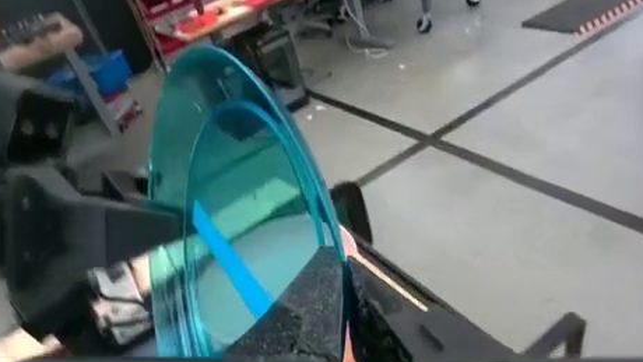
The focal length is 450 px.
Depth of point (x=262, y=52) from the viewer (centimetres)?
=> 268.5 cm
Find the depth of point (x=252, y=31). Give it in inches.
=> 112.2 in
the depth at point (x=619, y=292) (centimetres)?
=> 142.0 cm
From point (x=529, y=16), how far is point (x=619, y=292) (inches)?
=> 92.4 in
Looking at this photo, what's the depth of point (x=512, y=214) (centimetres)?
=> 177.7 cm
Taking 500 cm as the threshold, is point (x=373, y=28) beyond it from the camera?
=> nope
